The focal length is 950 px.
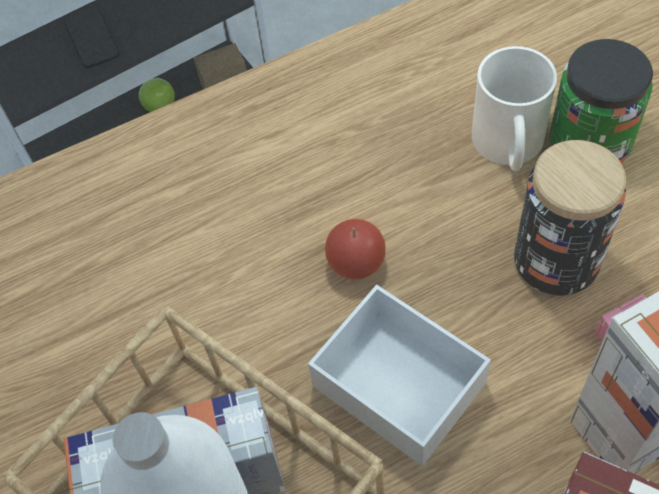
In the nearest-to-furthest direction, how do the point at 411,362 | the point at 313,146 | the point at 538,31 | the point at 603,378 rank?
the point at 603,378, the point at 411,362, the point at 313,146, the point at 538,31

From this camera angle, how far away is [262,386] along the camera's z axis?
31.70 inches

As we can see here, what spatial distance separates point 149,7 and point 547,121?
1.259m

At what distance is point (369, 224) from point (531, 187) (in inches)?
6.63

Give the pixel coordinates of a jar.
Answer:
[603,96]

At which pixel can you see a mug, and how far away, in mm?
[508,119], 954 mm

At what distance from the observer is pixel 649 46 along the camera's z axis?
109.1 centimetres

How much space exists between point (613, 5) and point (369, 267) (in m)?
0.477

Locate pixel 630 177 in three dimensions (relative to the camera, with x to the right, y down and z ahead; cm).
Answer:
(31.8, -7.3, 99.8)

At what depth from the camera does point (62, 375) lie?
92.1cm

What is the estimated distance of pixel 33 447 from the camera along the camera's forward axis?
2.582 ft

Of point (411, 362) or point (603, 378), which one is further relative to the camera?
point (411, 362)

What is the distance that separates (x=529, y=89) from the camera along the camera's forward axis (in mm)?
1015

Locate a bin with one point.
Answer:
(399,373)

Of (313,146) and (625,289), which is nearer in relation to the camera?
(625,289)

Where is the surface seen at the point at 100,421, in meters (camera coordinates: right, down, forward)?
(-0.216, 0.165, 0.893)

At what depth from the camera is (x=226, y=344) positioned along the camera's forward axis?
927 mm

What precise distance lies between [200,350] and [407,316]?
0.206 m

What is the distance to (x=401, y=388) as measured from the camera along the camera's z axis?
2.912 feet

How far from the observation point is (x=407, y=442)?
0.829 meters
